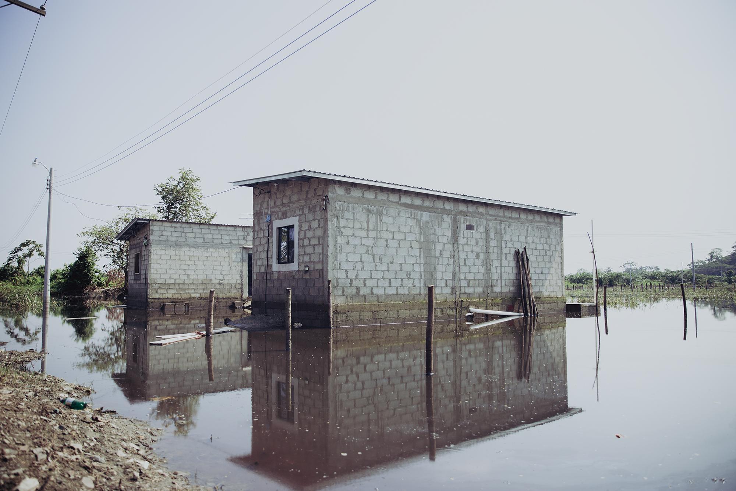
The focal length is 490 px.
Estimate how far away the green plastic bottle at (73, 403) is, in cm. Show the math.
Edge pixels: (60, 399), (86, 407)
Actual size ≈ 30.8 cm
Apparent size = √((86 - 60)² + (407 - 399)²) = 27 px
Depth = focal length · actual size / apparent size = 490 · 30.8 / 27 = 559.0 cm
